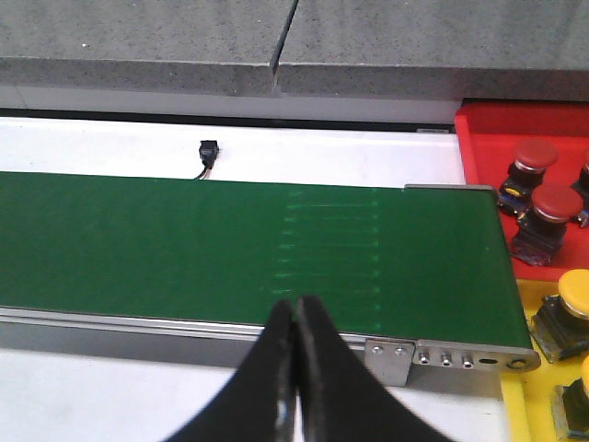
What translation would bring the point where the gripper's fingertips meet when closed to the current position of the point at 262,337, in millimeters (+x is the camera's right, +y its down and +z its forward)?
(-8, -6, -25)

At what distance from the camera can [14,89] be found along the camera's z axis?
61.3 cm

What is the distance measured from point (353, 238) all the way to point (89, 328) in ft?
0.710

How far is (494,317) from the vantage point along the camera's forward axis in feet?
1.026

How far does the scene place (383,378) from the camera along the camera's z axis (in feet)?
1.131

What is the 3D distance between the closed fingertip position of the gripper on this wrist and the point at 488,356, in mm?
230

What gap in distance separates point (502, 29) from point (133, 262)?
483mm

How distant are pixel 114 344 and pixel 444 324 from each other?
0.254m

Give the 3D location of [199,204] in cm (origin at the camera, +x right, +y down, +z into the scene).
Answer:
(-8.9, -0.6, 40.7)

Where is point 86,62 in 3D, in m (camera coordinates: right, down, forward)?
(-0.257, -0.180, 0.551)

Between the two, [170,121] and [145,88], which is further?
[170,121]

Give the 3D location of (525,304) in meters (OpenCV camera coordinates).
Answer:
(0.192, 0.078, 0.383)

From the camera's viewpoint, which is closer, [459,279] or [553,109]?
[459,279]

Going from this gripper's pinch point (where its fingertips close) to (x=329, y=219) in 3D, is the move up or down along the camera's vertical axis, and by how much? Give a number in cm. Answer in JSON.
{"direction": "up", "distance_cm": 2.5}

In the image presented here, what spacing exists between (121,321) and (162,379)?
69 millimetres

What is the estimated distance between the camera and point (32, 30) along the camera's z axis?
61.0 centimetres

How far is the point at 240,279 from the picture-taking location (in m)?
0.350

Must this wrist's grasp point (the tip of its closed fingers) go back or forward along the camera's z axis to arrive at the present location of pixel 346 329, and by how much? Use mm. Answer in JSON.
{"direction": "forward", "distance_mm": 198}

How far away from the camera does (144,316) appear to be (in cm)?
33.4

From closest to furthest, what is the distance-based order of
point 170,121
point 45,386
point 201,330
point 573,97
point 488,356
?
point 488,356
point 201,330
point 45,386
point 573,97
point 170,121

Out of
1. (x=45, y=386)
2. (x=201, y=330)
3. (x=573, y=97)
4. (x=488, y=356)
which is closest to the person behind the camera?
(x=488, y=356)

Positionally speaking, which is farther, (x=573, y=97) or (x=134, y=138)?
(x=134, y=138)

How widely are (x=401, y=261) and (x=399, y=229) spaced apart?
0.033 m

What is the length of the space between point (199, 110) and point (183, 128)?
0.109 feet

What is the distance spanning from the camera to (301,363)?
0.089 m

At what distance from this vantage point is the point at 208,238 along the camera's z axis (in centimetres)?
37.9

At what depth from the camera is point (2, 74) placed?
1.922 ft
